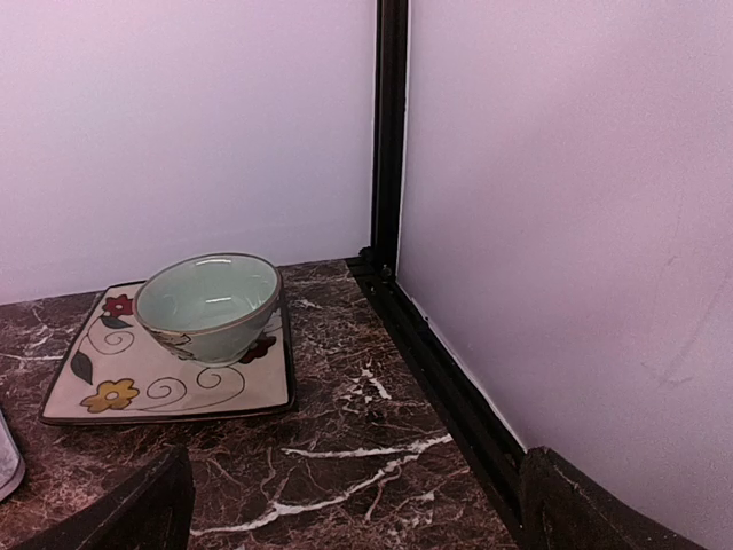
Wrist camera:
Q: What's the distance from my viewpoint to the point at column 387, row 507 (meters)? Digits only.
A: 0.209
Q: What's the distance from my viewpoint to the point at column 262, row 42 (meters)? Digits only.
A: 0.382
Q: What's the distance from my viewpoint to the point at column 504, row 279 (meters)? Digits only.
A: 0.303
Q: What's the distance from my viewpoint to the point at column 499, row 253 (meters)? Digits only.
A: 0.307
